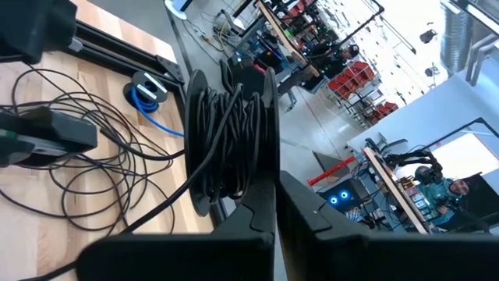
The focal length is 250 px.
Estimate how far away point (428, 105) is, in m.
4.477
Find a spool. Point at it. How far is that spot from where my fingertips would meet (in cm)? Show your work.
Where the fingertips would meet: at (273, 181), depth ~ 10.9 cm
Spool: at (151, 90), depth ~ 45.9 cm
Forward = object depth - fingertip depth = 45.9 - 10.9 = 35.0 cm
Right of the fingertips ~ -18.9 cm
Down from the fingertips ~ -10.6 cm
Total distance = sqrt(forward**2 + right**2 + down**2) = sqrt(35.0**2 + (-18.9)**2 + (-10.6)**2) = 41.2 cm
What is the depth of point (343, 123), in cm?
530.3
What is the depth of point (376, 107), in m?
5.005
